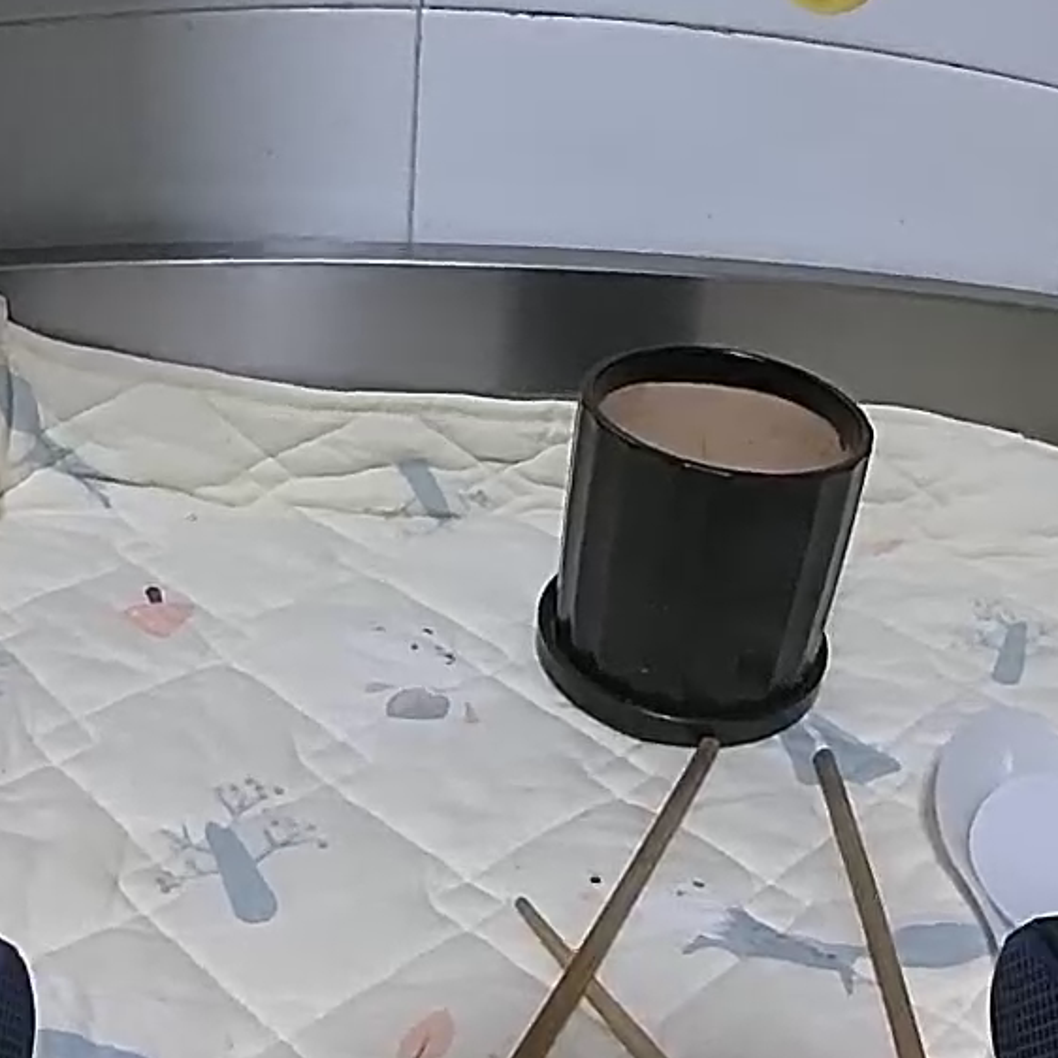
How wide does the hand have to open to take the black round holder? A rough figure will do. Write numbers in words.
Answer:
Ninety-six millimetres
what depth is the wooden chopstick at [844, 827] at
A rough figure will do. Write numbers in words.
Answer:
Three hundred seventy-eight millimetres
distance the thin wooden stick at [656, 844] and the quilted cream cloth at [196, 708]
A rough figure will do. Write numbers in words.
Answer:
One hundred sixty-eight millimetres
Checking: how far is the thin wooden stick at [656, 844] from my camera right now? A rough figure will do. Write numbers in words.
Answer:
Three hundred sixty-seven millimetres
